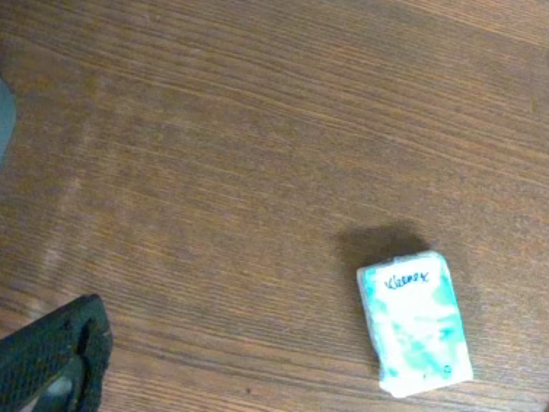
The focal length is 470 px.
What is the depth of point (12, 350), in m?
0.072
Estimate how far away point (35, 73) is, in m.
0.306
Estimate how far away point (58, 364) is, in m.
0.081
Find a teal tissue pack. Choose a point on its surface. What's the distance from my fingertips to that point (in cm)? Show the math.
Where the fingertips would meet: at (341, 318), depth ≈ 9.5 cm
Teal tissue pack: at (407, 287), depth ≈ 28.0 cm
Ahead = object depth - fingertip depth = 28.0 - 9.5 = 18.5 cm
Right of the fingertips ≈ 3.7 cm
Down from the fingertips ≈ 4.7 cm
Straight-line distance = √(ahead² + right² + down²) = √(18.5² + 3.7² + 4.7²) = 19.4 cm
